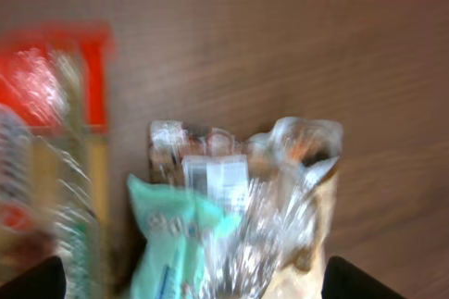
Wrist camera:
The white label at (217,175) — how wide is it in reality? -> The white label at (217,175): about 4.9 cm.
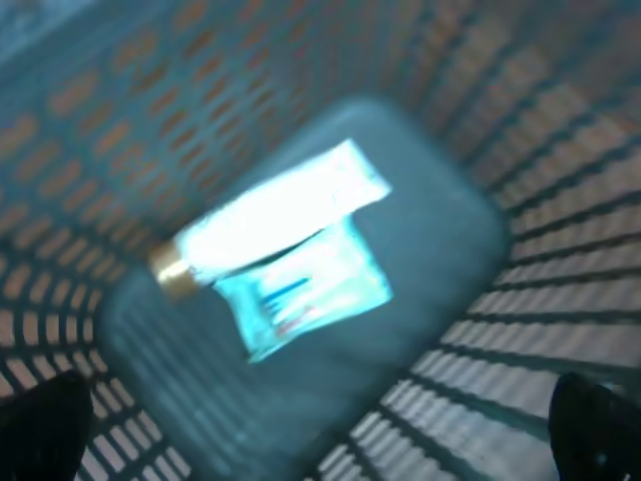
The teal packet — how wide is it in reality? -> The teal packet: about 6.9 cm.
